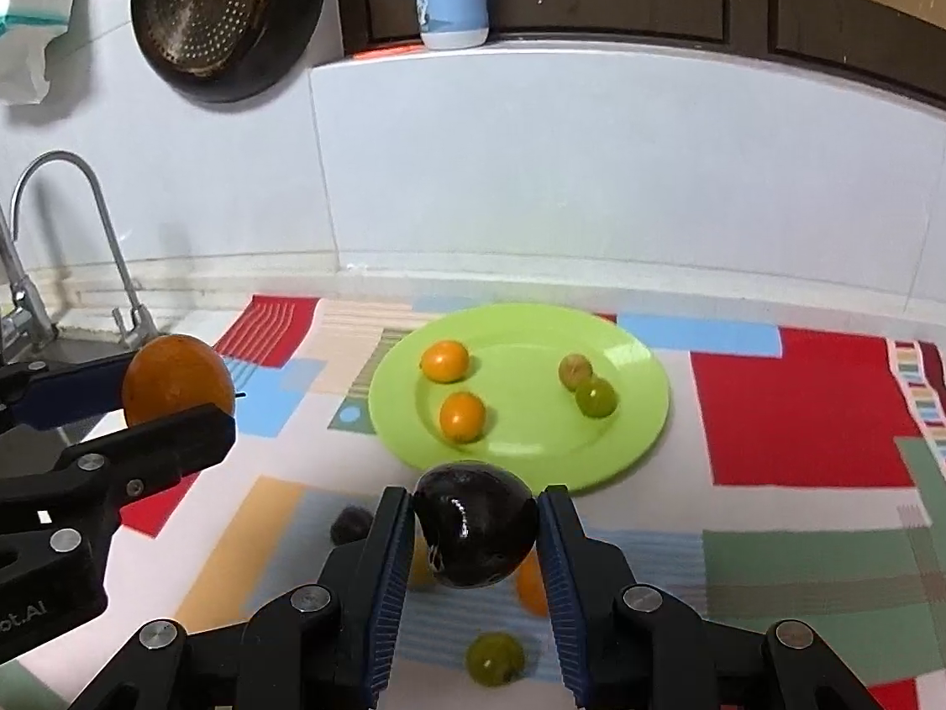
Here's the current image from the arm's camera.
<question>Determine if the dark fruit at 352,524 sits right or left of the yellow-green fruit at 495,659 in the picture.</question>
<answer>Left.</answer>
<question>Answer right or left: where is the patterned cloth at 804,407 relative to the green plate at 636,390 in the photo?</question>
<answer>Right.</answer>
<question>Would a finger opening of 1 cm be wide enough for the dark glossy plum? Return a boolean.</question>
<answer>False</answer>
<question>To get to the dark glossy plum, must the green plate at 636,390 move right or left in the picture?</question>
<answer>Left.</answer>
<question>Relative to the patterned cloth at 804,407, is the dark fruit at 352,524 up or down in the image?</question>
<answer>Down.</answer>
